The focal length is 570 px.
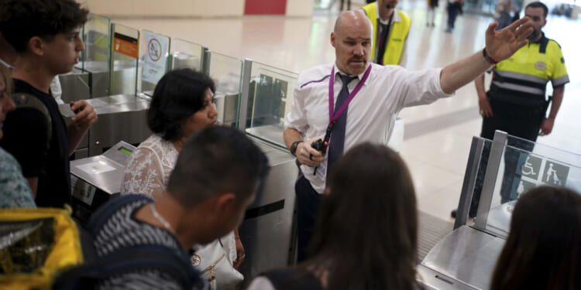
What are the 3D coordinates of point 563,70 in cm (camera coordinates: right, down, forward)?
(194, -53, 406)

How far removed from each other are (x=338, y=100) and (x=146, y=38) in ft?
6.56

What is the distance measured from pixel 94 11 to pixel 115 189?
32.1ft

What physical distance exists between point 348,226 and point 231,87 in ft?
9.97

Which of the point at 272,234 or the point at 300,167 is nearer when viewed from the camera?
the point at 300,167

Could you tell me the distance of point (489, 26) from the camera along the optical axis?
7.27 ft

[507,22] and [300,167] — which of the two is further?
[507,22]

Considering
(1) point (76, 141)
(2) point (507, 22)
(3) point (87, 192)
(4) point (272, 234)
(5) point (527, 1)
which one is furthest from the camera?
(5) point (527, 1)

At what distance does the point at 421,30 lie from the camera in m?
16.8

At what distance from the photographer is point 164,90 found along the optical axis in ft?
7.00

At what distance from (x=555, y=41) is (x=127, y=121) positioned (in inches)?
122

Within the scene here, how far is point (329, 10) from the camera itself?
18.6 metres

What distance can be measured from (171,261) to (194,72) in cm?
122

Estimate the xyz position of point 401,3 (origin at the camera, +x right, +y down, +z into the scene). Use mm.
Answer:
(4411, -5625, 22672)

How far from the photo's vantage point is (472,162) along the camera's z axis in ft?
8.85

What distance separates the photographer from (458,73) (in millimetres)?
2248

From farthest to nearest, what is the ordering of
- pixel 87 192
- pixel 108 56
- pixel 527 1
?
1. pixel 527 1
2. pixel 108 56
3. pixel 87 192

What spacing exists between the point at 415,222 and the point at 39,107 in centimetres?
116

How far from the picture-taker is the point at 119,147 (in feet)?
10.1

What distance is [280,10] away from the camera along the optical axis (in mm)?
15930

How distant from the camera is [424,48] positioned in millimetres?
13516

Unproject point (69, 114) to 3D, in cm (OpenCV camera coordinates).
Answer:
(-131, -18, 338)

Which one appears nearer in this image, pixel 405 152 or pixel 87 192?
pixel 87 192
